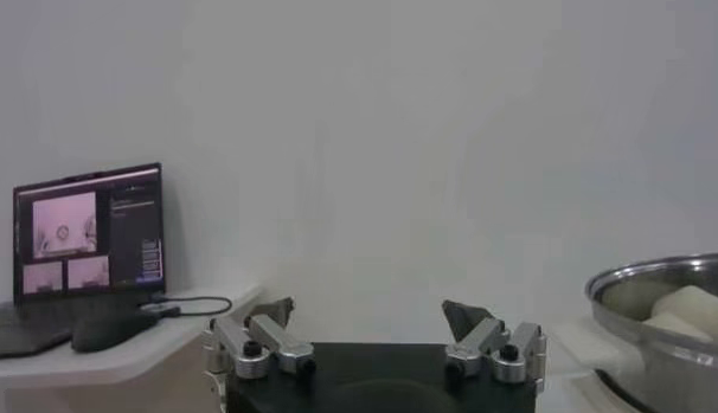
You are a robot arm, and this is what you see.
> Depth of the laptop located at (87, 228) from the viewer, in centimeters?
roughly 73.8 cm
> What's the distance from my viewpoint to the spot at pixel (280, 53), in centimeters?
roughly 70.8 cm
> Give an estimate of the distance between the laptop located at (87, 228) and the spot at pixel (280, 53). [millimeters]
roughly 498 mm
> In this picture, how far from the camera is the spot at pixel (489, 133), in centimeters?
roughly 65.0 cm
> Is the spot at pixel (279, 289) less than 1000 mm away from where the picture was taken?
yep
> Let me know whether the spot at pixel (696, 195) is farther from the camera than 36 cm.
yep
